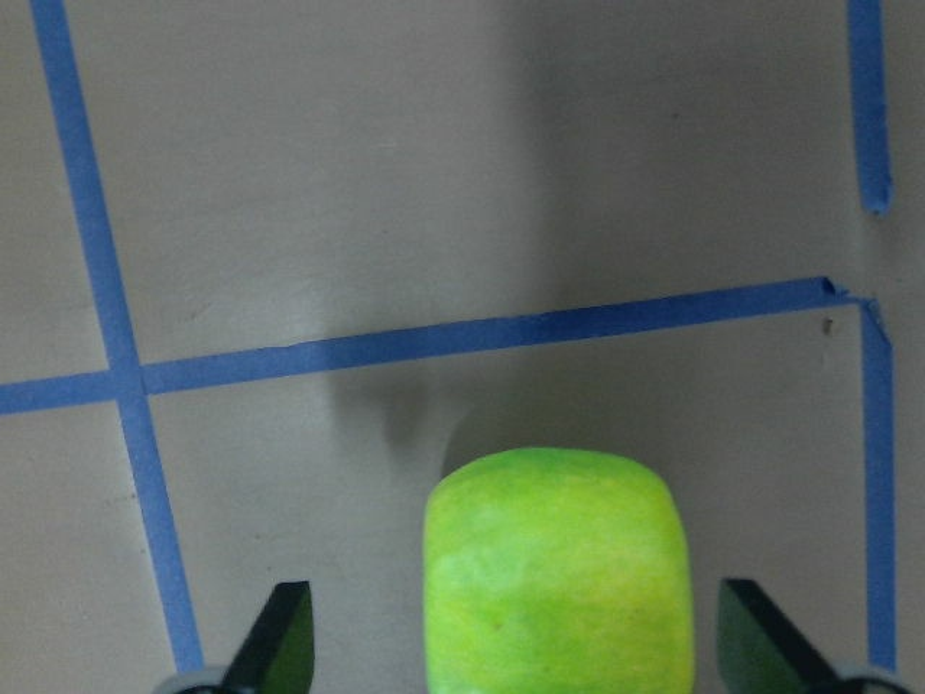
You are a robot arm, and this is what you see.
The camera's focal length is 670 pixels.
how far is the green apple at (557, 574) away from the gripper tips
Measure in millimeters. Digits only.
13
